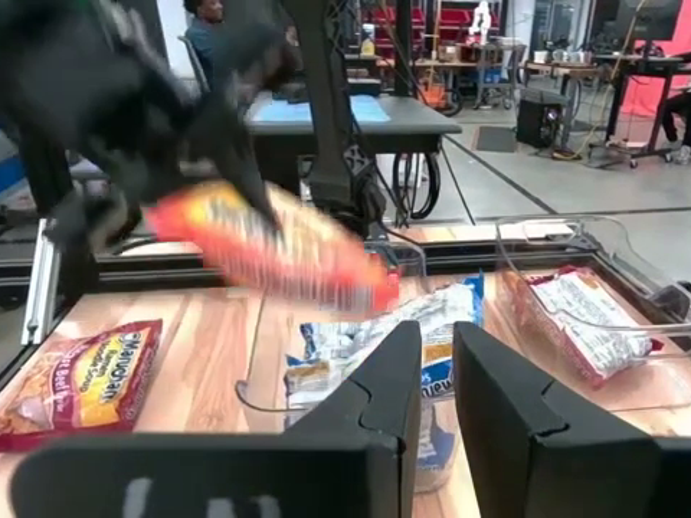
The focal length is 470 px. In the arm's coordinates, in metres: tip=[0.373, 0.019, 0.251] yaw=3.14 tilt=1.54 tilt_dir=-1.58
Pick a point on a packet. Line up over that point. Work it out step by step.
Packet: at (279, 241)
Spot straight below the gripper: below the image
Gap right in the image ≈ -0.078 m
Gap up in the image ≈ 0.172 m
Image right, in the arm's axes = (cos(yaw), sin(yaw)) = (cos(3.14), sin(3.14)) = (-1.000, 0.002)
Image up, in the arm's axes = (-sin(yaw), cos(yaw)) = (-0.002, -1.000)
Move = gap right * image right + gap up * image up = -0.078 * (-1.000, 0.002) + 0.172 * (-0.002, -1.000) = (0.078, -0.172) m
New position = tip + move = (0.373, 0.019) + (0.078, -0.172) = (0.451, -0.153) m
Length of the move = sqrt(0.078^2 + (-0.172)^2) = 0.189 m
Already lined up (within 0.02 m)? 0.189 >= 0.02, so no
